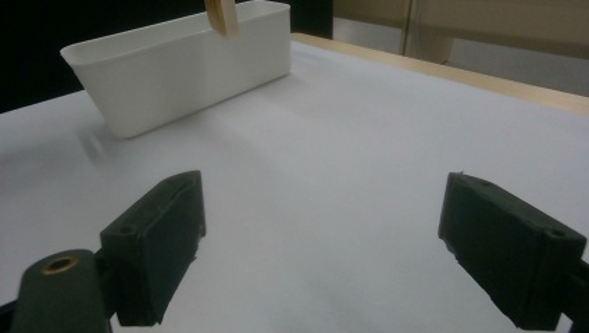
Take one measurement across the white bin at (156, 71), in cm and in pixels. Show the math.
Real size ~ 25.6 cm
Edges: (90, 93), (289, 44)
Apparent size = sqrt((289 - 90)**2 + (93 - 44)**2) = 205 px
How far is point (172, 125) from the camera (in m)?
0.372
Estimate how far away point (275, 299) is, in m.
0.191
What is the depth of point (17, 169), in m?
0.326
